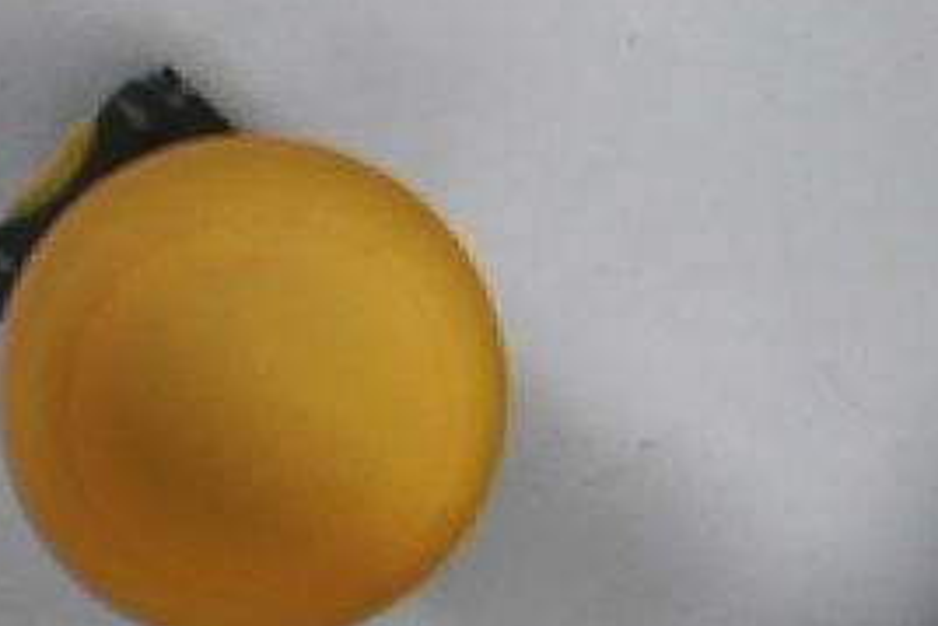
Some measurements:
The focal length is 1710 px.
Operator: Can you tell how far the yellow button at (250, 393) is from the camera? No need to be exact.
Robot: 12 centimetres.
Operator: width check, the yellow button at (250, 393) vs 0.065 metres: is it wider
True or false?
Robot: False.
